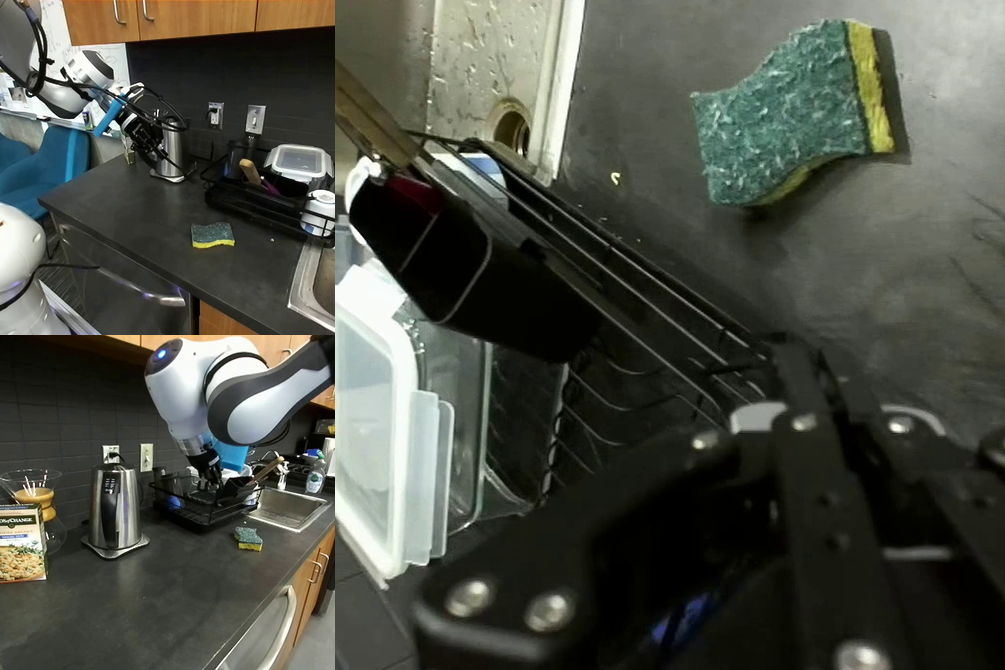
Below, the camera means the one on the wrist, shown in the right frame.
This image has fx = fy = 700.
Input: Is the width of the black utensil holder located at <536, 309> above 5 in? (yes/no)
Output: No
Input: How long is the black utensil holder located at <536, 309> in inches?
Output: 7.0 in
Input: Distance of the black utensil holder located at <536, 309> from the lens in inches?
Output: 14.9 in
